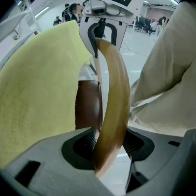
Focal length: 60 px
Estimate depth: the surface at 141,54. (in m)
1.035m.

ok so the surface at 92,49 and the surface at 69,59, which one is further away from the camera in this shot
The surface at 69,59.

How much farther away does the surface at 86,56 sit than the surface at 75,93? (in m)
0.133m.

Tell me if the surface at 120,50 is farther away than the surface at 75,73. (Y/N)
Y.

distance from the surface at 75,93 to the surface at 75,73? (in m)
0.088m.

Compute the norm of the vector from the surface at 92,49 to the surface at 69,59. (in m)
0.115m.

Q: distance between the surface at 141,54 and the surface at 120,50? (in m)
0.548m.

